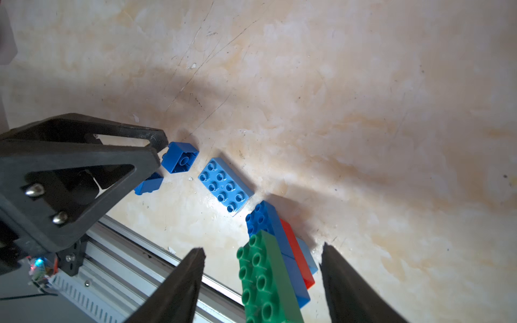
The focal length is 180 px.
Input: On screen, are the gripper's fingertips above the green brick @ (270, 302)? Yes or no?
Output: Yes.
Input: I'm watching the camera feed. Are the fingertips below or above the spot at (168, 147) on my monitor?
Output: Below.
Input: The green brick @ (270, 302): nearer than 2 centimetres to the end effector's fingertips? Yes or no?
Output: No.
